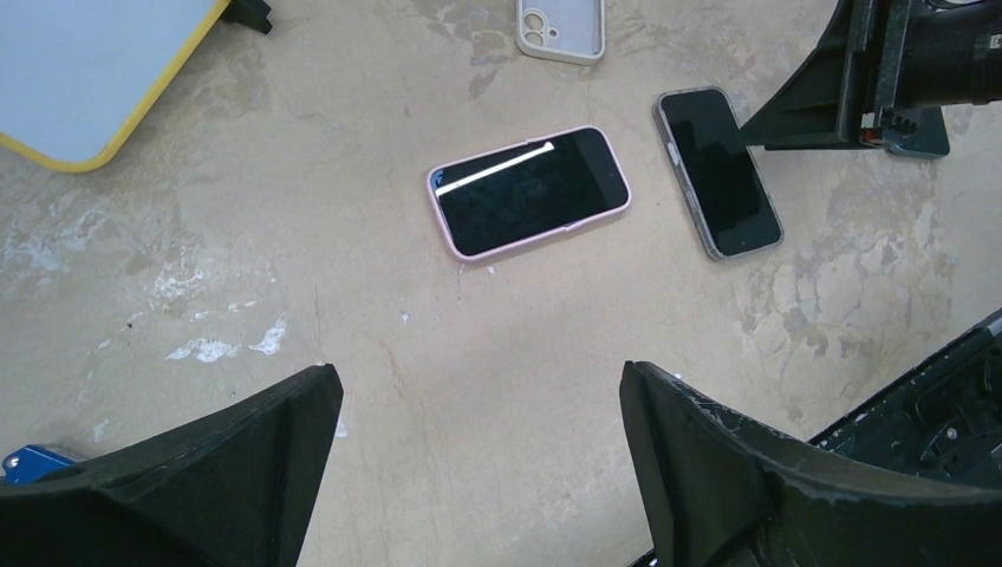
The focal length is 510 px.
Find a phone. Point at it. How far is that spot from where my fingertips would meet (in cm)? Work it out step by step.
Where the fingertips would meet: pixel (482, 374), depth: about 14.8 cm
Phone: pixel (527, 191), depth: about 38.0 cm
Ahead = object depth - fingertip depth = 38.0 - 14.8 = 23.2 cm
Right of the fingertips: about 2.2 cm
Down from the fingertips: about -9.7 cm
Straight-line distance = sqrt(ahead^2 + right^2 + down^2) = sqrt(23.2^2 + 2.2^2 + (-9.7)^2) = 25.2 cm
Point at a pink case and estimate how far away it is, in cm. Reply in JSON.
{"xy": [586, 221], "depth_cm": 38.5}
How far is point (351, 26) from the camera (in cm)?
38.6
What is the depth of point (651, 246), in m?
0.406
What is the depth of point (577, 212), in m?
0.385
